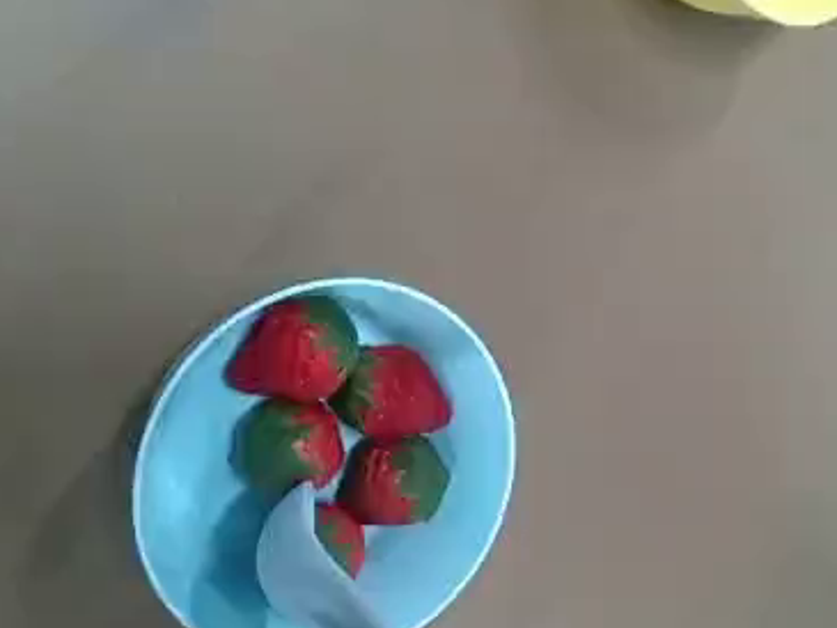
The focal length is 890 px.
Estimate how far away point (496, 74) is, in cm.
30.8
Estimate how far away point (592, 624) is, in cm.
39.2
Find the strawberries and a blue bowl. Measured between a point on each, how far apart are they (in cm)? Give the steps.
Strawberries: at (347, 415), depth ≈ 27.6 cm
Blue bowl: at (193, 530), depth ≈ 27.1 cm
Gap in the image plane ≈ 5.8 cm
Depth gap = 27.6 - 27.1 = 0.5 cm
Distance = √(gap in the image plane² + depth gap²) = √(5.8² + 0.5²) = 5.8 cm
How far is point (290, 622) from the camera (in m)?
0.281
